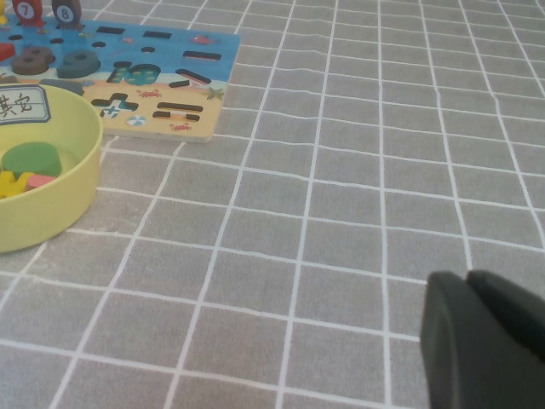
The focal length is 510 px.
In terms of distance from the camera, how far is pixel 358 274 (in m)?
0.28

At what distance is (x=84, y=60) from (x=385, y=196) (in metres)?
0.28

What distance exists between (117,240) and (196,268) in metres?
0.05

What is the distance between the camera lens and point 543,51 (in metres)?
0.51

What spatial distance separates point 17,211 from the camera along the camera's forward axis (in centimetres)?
26.5

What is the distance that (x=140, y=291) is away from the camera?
271 millimetres

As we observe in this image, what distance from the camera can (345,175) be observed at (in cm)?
35.2

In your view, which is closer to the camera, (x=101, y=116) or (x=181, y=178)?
(x=181, y=178)

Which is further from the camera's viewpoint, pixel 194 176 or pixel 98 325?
pixel 194 176

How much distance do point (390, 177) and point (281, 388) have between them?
6.89 inches

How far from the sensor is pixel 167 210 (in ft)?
1.04

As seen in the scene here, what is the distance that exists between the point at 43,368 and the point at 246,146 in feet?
0.66

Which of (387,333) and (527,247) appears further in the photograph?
(527,247)

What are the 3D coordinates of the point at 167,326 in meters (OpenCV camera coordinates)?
(-0.049, 0.058, 0.256)

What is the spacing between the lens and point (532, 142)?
390mm

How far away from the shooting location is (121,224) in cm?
30.8

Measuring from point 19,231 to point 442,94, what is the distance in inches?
13.53

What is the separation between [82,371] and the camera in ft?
0.78

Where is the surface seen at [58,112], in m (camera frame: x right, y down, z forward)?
(-0.135, -0.064, 0.339)

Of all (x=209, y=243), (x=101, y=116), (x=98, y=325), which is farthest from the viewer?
(x=101, y=116)

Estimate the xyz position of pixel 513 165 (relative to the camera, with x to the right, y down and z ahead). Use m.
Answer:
(0.175, -0.032, 0.367)

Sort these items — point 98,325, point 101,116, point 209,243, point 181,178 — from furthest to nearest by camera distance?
point 101,116
point 181,178
point 209,243
point 98,325

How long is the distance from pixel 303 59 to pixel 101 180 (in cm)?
23.4
